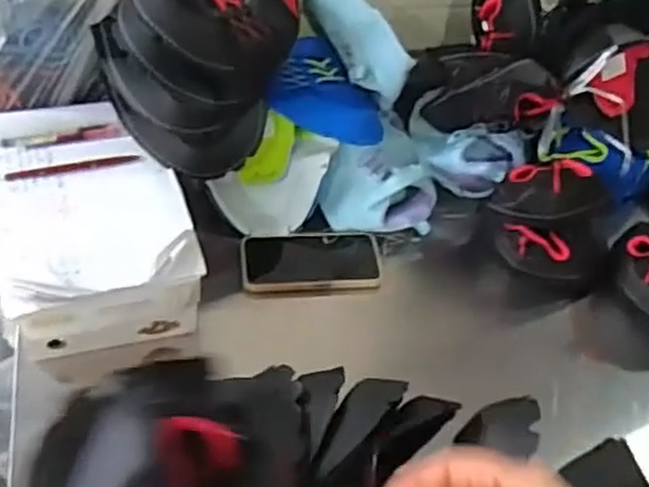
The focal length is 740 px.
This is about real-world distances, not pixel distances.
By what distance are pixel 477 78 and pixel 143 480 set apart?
619 millimetres

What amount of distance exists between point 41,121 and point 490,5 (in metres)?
0.551

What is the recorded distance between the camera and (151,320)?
0.748 metres

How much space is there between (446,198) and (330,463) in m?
0.537

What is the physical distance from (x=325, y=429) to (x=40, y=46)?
0.548m

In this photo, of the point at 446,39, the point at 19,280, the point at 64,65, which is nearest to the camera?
the point at 19,280

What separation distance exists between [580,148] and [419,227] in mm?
246

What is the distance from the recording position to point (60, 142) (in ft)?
2.748

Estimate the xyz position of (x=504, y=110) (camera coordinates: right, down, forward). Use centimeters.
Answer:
(20.7, -15.4, 86.3)

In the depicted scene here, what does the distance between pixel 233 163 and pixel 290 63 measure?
0.170 m

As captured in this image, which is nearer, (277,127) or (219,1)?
(219,1)

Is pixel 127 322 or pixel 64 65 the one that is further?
pixel 64 65

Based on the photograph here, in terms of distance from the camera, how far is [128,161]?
825 millimetres

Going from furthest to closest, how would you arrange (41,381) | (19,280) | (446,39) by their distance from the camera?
(446,39) → (41,381) → (19,280)

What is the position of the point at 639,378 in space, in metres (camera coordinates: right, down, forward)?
(0.338, 0.145, 0.808)

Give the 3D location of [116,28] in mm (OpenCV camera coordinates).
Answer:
(-218, -225, 770)

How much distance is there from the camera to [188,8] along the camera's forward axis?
0.777m

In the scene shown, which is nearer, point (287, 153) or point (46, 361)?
point (46, 361)

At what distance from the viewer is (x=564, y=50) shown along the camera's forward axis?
91.7 cm

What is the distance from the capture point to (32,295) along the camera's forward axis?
676 millimetres

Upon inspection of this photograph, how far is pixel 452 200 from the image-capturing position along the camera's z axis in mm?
987

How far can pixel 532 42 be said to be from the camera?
920 mm

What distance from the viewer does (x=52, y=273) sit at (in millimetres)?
699
